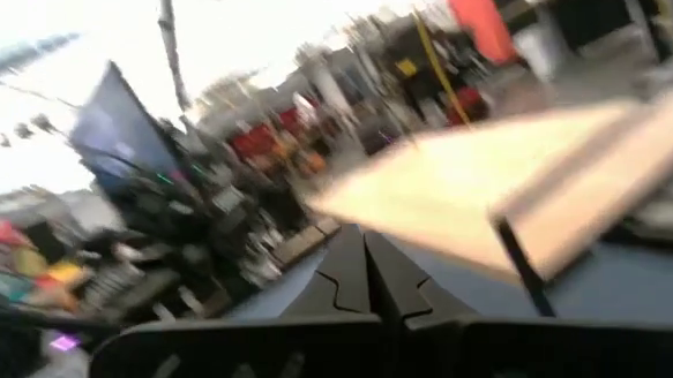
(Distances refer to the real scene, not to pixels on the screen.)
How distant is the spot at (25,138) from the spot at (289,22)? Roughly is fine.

11 ft

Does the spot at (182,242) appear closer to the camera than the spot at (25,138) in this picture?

Yes

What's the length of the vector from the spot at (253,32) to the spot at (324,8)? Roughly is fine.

3 ft

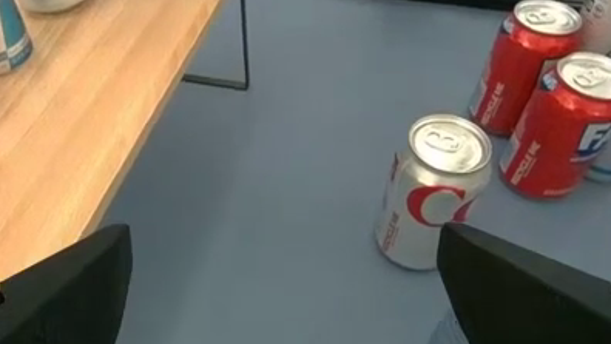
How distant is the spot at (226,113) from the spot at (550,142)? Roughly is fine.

1 ft

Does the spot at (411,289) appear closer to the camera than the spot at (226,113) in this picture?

Yes

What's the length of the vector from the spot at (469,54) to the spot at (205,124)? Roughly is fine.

1 ft

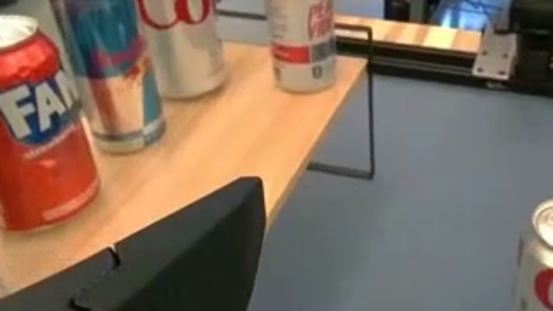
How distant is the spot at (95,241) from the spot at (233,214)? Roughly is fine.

1 ft

